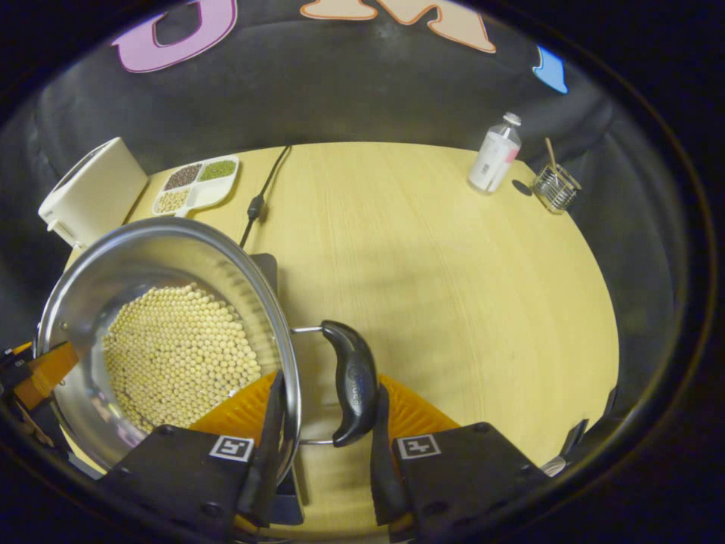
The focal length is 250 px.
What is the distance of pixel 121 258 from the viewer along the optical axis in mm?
126

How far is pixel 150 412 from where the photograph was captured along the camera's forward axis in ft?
0.38

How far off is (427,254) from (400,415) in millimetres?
216

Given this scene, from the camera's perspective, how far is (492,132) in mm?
289

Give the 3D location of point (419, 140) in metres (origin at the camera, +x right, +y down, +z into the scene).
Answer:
(0.143, -0.336, 0.467)

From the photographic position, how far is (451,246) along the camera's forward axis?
0.29 meters

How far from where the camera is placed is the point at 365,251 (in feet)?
0.87

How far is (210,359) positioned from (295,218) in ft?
0.67

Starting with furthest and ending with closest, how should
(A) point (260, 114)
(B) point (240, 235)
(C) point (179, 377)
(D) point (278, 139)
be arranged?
(D) point (278, 139) > (A) point (260, 114) > (B) point (240, 235) > (C) point (179, 377)

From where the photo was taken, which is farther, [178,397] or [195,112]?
[195,112]

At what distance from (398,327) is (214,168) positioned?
36.6 cm

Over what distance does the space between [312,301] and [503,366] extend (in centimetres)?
21.6

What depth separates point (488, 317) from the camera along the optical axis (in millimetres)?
238

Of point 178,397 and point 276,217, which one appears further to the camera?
point 276,217

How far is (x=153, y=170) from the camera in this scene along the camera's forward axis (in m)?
0.34

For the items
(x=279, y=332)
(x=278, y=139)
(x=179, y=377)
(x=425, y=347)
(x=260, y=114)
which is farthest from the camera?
(x=278, y=139)

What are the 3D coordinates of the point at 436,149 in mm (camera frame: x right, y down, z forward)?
(175, -306, 457)

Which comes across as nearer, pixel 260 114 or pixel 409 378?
pixel 409 378

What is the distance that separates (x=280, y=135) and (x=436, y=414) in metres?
0.52

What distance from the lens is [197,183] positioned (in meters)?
0.27

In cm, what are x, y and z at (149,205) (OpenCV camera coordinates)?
(-33.3, -12.7, 26.0)

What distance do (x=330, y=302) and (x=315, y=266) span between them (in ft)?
0.16

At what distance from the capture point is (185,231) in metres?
0.13
